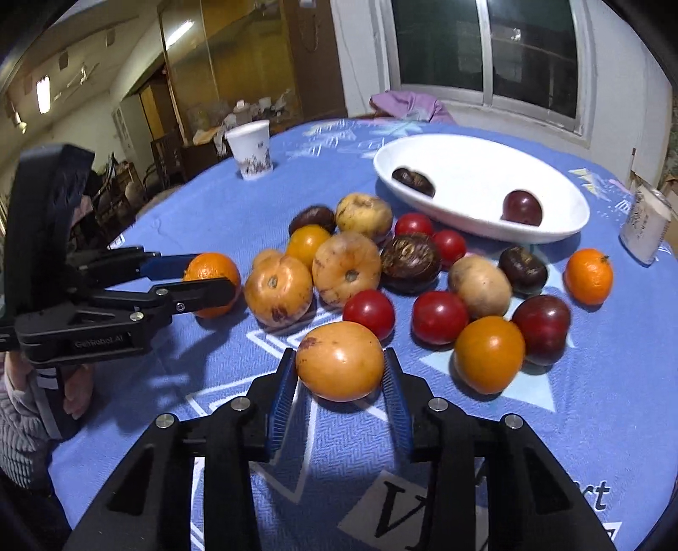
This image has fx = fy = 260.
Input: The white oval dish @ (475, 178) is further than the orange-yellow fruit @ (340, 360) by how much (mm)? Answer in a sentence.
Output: The white oval dish @ (475, 178) is more remote from the camera than the orange-yellow fruit @ (340, 360) by 171 mm.
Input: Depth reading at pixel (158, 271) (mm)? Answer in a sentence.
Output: In this image, the depth of pixel (158, 271) is roughly 160 mm.
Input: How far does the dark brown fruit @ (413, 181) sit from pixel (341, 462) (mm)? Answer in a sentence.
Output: Pixel (341, 462) and the dark brown fruit @ (413, 181) sit about 214 mm from each other.
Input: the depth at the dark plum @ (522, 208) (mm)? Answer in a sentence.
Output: The distance from the camera to the dark plum @ (522, 208) comes out to 172 mm.
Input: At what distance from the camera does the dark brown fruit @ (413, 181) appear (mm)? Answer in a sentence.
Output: From where the picture was taken, the dark brown fruit @ (413, 181) is about 208 mm away.
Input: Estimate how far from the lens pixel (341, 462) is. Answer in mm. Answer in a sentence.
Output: The distance between the lens and pixel (341, 462) is 104 mm.
